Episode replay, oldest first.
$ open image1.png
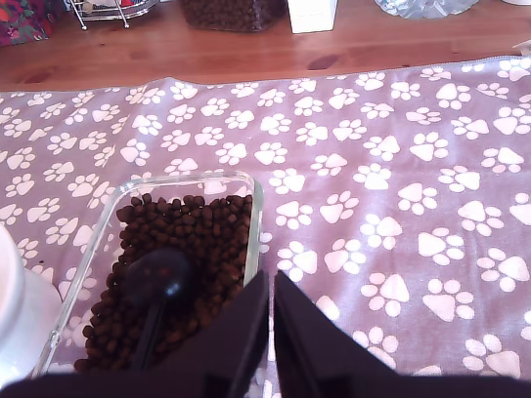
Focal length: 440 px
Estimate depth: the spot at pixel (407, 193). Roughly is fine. 366 mm
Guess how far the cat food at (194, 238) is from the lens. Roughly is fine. 327 mm
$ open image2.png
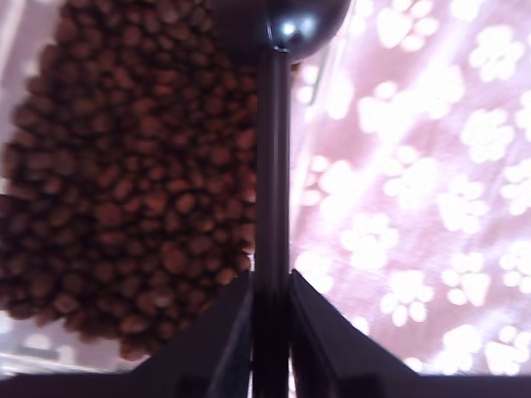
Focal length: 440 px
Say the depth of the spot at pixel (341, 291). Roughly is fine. 245 mm
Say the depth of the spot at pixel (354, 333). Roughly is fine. 93 mm
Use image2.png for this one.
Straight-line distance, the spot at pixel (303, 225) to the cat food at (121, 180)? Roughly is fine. 101 mm
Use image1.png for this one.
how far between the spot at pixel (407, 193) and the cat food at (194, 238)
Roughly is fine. 178 mm
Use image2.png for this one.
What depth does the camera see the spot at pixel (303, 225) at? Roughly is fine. 237 mm
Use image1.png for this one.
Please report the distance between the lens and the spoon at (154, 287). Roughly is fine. 278 mm
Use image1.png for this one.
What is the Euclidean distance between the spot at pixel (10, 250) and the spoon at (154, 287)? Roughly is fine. 105 mm
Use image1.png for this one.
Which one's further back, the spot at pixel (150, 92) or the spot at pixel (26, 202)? the spot at pixel (150, 92)
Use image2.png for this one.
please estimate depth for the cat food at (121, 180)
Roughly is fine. 177 mm
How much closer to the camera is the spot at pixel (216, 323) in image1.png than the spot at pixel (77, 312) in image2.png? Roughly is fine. 71 mm
